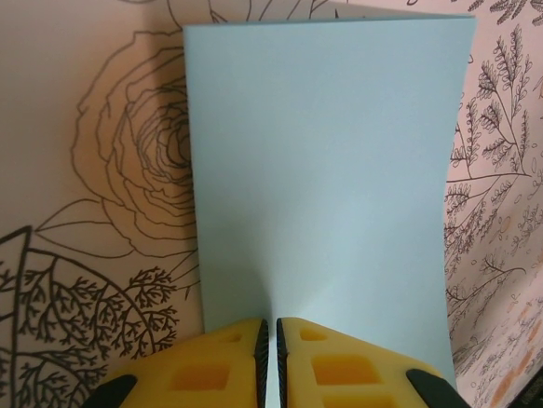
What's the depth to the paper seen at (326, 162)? 86 mm
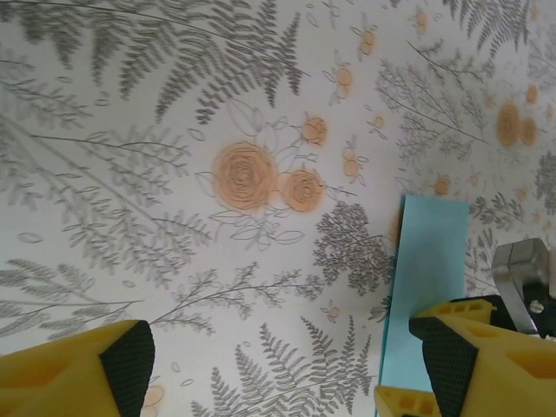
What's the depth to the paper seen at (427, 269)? 288 mm
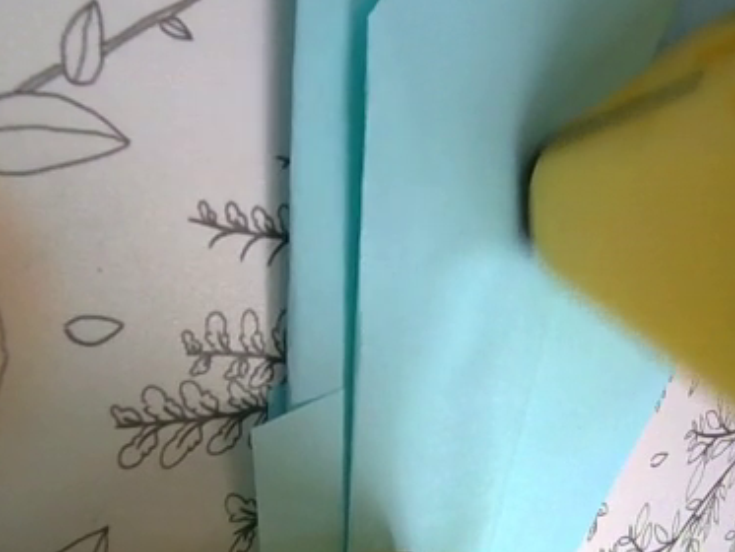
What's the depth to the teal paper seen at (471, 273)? 91 mm
